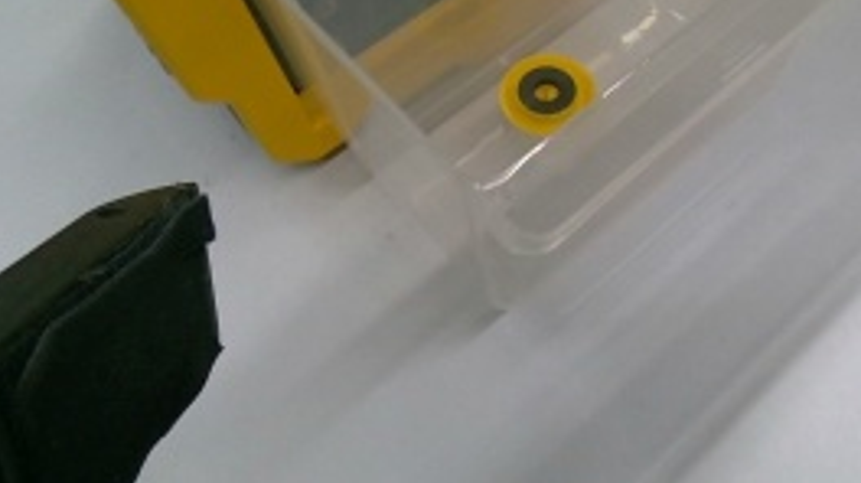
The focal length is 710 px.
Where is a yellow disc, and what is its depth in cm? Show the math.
Pixel: (549, 83)
Endpoints: (512, 124), (576, 59)
Apparent size = sqrt((576 - 512)^2 + (124 - 59)^2) = 91 px
Physical size: about 2.9 cm
Distance from the camera = focal length * physical size / apparent size = 710 * 2.9 / 91 = 22.6 cm
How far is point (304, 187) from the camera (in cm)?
24.5
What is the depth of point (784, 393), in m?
0.199
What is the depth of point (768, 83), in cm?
24.8
